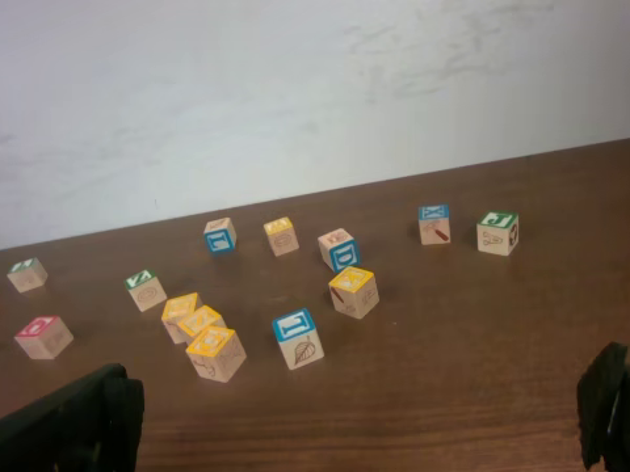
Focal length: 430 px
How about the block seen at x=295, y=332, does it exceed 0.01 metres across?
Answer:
yes
